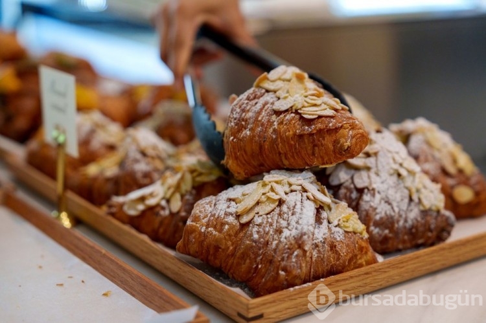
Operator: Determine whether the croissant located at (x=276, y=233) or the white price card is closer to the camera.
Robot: the croissant
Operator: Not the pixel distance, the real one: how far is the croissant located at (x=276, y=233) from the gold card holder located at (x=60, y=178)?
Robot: 30.5 centimetres
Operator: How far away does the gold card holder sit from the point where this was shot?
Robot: 90.2 centimetres
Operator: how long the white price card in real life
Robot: 8.3 centimetres
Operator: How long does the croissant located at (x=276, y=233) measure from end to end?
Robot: 13.3 centimetres
